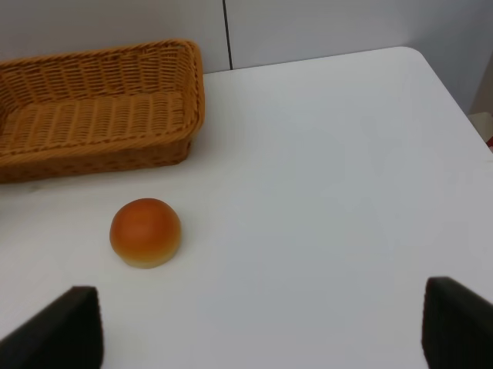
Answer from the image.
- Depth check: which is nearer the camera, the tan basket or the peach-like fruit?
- The peach-like fruit, I think.
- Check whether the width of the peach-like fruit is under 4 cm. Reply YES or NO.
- NO.
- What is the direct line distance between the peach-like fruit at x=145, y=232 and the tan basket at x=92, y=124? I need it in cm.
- They're about 23.3 cm apart.
